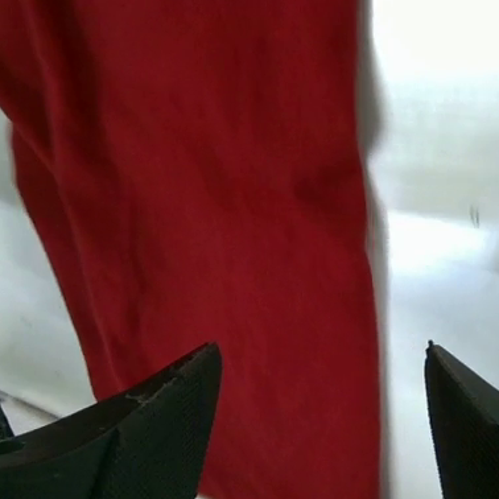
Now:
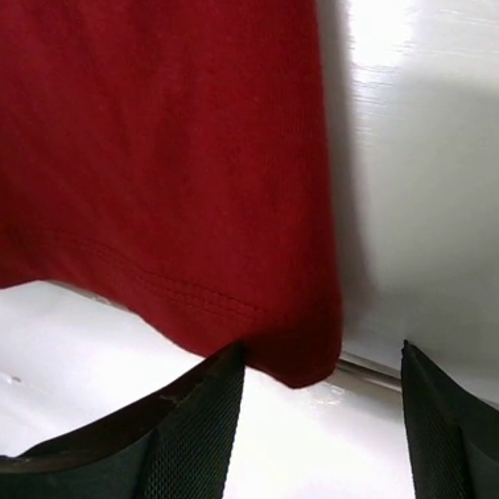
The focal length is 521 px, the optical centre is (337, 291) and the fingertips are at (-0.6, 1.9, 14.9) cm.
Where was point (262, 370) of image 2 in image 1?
out of view
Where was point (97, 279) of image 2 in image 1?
[229, 494]
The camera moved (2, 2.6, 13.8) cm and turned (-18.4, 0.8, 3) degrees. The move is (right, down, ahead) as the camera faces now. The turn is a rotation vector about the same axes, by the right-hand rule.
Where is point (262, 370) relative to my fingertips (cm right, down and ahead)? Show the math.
In image 1: out of view, so can't triangulate
Depth by eye ≈ 16.1 cm
Right of the camera = (x − centre x) × depth / focal length = (262 − 337) × 16.1 / 521 = -2.3 cm
Down from the camera = (y − centre y) × depth / focal length = (370 − 291) × 16.1 / 521 = 2.4 cm
From the fingertips = (right, down, depth) − fingertips = (-2.3, 2.4, 16.1) − (-0.6, 1.9, 14.9) = (-1.7, 0.5, 1.2) cm
Is that point where the fingertips would close? maybe
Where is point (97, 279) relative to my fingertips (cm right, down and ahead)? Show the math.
In image 1: (229, 494)
Lens distortion: small
Corrected for the turn = (229, 494) rotated by (18.4, -0.8, -3) degrees = (235, 323)
Shift in x = 235 − 97 = 138 px
Pixels from centre = 235 − 337 = -102 px
Depth = (focal length × move right − pixels from centre × move ahead) / shift = (521 × 2 − (-102) × 13.8) / 138 = (1042 − (-1407.6)) / 138 = 2449.6 / 138 = 17.8 cm
Right of the camera = (x − centre x) × depth / focal length = (97 − 337) × 17.8 / 521 = -8.2 cm
Down from the camera = (y − centre y) × depth / focal length = (279 − 291) × 17.8 / 521 = -0.4 cm
From the fingertips = (right, down, depth) − fingertips = (-8.2, -0.4, 17.8) − (-0.6, 1.9, 14.9) = (-7.6, -2.3, 2.9) cm
Is that point where the fingertips would close? no
